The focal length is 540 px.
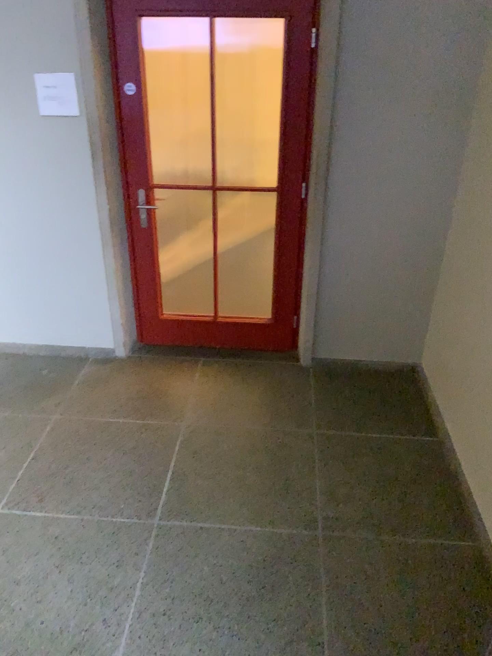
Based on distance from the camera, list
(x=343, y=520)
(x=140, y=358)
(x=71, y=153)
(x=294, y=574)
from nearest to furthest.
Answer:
1. (x=294, y=574)
2. (x=343, y=520)
3. (x=71, y=153)
4. (x=140, y=358)

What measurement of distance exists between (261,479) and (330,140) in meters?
1.77

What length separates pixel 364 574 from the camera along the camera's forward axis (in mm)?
2189

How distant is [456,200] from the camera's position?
2936mm

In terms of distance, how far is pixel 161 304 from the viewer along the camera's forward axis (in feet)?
11.8

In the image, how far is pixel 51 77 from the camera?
283 centimetres

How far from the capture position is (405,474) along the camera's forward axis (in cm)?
268

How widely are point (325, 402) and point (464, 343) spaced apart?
2.95 feet

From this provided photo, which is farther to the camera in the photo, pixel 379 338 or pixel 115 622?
pixel 379 338

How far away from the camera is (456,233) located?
2906 millimetres

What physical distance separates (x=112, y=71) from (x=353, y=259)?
1.68 m

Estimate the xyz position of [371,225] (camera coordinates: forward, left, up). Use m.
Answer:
(3.07, -0.72, 0.54)

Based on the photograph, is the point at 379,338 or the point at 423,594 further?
the point at 379,338

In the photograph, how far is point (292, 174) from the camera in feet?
10.3

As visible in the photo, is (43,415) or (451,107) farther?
(43,415)

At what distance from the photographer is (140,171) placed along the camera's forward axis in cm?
322

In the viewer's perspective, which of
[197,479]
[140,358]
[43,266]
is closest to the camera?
[197,479]

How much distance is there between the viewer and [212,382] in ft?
11.1

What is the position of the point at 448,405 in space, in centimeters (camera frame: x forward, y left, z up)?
(284, -106, -44)

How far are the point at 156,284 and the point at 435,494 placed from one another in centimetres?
206

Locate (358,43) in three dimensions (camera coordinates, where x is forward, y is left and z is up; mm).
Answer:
(2660, -557, 1358)

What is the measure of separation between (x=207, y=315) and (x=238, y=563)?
175 cm

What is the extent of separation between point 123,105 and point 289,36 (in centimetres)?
97
